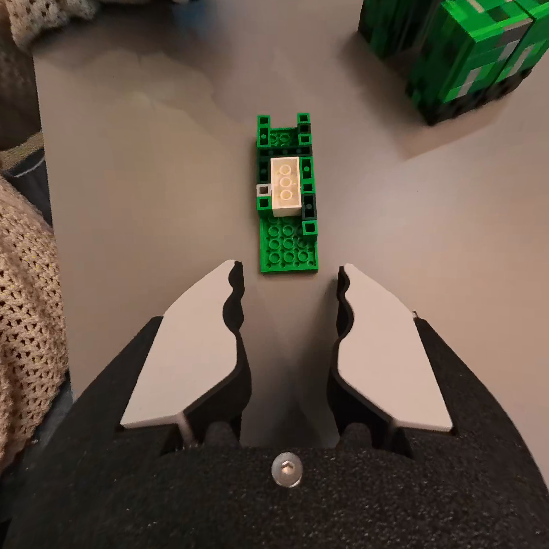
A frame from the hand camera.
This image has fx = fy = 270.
Input: Estimate how far from the lens the grey table seen at (419,277) is.
Output: about 0.145 meters
Input: Which is the far one, the small flat green lego assembly seen at (287,194) or the knitted sleeve seen at (10,277)?
Output: the knitted sleeve
Input: which one closer to camera, the larger green lego block assembly seen at (471,39) or the point at (338,96)?
Output: the larger green lego block assembly seen at (471,39)
Input: Does the point at (398,90) appear deeper in the image than the point at (539,177)? Reply YES or NO.
Output: YES
Input: Estimate depth: the point at (30,152).
Output: about 0.365 meters
Input: Hey, which is nearer the camera, the point at (449,4) or the point at (213,112)?
Output: the point at (449,4)
Input: What's the depth of the point at (324,418) in this frame?
Output: about 0.129 meters
Input: How far is the larger green lego block assembly seen at (471,39) from the grey table seen at (419,277)?
Output: about 0.118 meters
